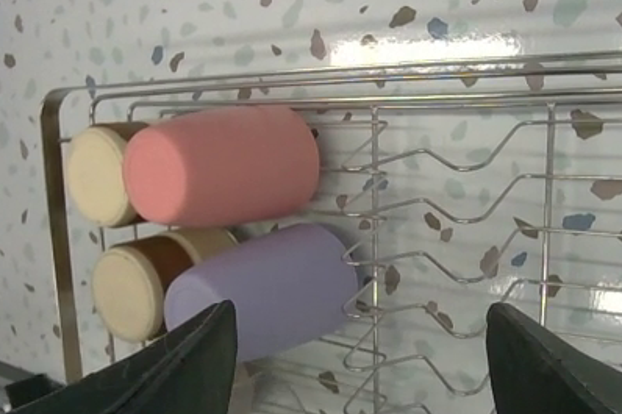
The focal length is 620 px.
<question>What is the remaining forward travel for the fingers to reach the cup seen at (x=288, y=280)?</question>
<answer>Along the gripper's pointing direction, the cup seen at (x=288, y=280) lies ahead of the fingertips by 0.131 meters.</answer>
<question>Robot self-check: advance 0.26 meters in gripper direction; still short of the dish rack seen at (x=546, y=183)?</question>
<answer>No</answer>
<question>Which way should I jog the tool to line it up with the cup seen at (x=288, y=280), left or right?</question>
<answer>Measured against the claw, the cup seen at (x=288, y=280) lies left.</answer>
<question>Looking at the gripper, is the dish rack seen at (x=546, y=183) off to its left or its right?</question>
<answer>Compared with the jaws, the dish rack seen at (x=546, y=183) is off to the right.</answer>
